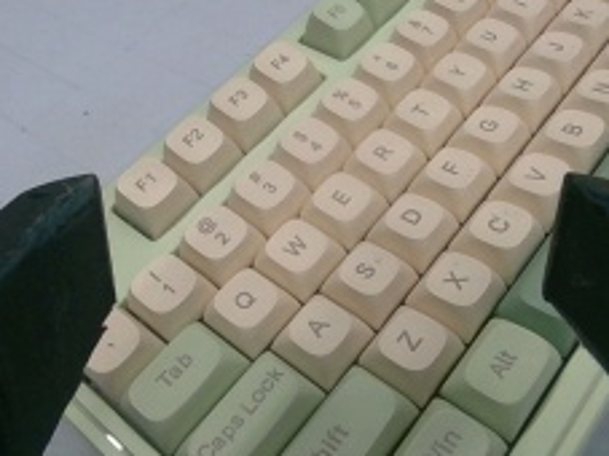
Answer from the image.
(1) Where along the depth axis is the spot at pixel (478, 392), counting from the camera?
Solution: About 11.9cm
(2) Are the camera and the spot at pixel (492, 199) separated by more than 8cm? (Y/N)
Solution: Y
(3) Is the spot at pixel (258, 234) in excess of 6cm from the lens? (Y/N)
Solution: Y
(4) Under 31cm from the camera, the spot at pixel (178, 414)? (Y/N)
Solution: Y
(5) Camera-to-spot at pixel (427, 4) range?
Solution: About 19.4cm
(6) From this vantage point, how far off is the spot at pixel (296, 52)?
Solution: About 18.4cm
